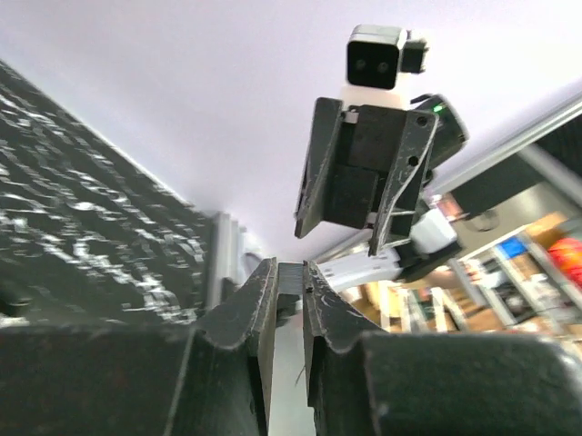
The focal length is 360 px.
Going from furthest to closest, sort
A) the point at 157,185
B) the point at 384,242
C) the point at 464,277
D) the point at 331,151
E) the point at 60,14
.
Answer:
the point at 464,277 > the point at 157,185 > the point at 60,14 > the point at 331,151 > the point at 384,242

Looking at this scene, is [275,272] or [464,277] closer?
[275,272]

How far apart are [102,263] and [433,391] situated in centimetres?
55.3

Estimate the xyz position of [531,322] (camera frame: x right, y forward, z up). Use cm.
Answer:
(232.1, 340.3, -97.8)

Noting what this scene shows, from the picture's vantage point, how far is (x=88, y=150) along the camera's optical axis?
1.997 feet

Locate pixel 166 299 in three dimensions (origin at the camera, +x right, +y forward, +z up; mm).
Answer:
(-202, 568, -125)

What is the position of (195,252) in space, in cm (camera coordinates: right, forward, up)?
(-19.0, 70.0, -6.3)

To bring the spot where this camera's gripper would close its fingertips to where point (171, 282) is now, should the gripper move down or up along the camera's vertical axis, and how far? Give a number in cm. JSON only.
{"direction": "down", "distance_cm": 8.4}

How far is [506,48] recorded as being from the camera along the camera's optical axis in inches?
27.12

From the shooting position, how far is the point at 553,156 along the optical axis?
3.983m

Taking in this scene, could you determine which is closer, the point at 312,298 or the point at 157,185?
the point at 312,298

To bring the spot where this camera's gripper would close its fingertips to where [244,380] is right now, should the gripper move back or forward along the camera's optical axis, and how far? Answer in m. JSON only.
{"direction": "back", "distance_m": 0.096}

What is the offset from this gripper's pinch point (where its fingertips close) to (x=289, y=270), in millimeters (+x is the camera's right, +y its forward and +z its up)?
(1, 2, -2)

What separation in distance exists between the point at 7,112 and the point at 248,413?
0.634 meters

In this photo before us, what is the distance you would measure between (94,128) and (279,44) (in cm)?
37.5

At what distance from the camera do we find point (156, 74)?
649 mm

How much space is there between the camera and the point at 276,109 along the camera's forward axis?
0.722 m

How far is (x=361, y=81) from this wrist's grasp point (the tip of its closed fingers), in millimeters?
209

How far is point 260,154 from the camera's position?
2.581ft

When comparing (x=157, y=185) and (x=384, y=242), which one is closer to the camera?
(x=384, y=242)

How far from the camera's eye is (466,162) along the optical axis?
33.37 inches

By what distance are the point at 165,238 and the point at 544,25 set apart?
2.685ft

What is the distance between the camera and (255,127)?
29.26 inches

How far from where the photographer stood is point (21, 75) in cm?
57.4

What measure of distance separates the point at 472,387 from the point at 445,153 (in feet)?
1.192

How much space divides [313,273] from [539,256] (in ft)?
14.066

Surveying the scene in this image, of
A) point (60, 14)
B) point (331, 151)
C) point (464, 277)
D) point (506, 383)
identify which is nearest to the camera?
point (506, 383)
